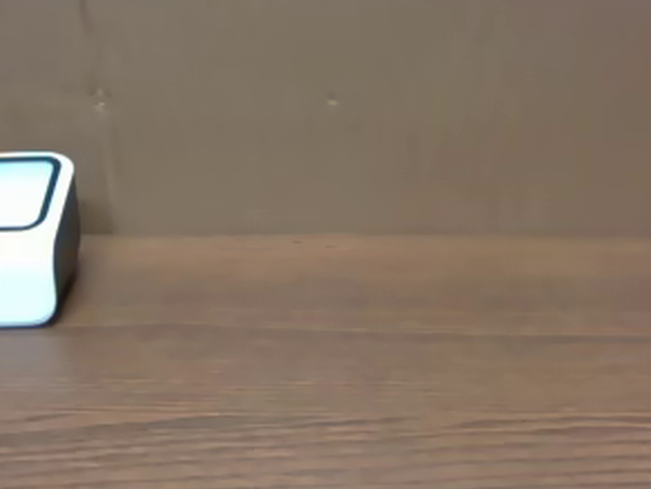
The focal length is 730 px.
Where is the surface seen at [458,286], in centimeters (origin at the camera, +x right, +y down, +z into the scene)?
(9.9, 3.2, 55.4)

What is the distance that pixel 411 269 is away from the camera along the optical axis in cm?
58.2

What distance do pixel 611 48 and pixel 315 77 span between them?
9.31 inches

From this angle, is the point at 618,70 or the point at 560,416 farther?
the point at 618,70

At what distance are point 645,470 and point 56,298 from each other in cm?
37.5

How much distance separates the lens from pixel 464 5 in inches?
22.64

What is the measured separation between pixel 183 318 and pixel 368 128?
22.9 centimetres

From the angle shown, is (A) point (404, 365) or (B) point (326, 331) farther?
(B) point (326, 331)

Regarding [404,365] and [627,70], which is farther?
[627,70]

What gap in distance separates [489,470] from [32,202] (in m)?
0.35

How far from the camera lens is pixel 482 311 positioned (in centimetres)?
52.1

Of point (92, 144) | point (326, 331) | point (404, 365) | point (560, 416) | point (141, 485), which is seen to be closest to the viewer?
point (141, 485)

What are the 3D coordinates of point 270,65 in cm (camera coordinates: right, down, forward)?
(-4.5, -14.5, 59.2)

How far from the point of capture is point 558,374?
448mm

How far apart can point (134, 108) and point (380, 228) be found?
0.24m

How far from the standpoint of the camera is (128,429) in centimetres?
39.1

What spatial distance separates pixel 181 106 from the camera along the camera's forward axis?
0.60m

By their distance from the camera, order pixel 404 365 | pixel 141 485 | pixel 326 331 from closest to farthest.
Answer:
pixel 141 485 < pixel 404 365 < pixel 326 331

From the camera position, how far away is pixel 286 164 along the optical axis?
626 millimetres

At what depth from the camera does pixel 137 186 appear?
2.071 ft

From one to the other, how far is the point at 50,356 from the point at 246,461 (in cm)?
16.7

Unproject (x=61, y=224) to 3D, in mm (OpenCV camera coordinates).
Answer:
(-188, -14, 505)

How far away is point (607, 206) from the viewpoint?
2.124ft
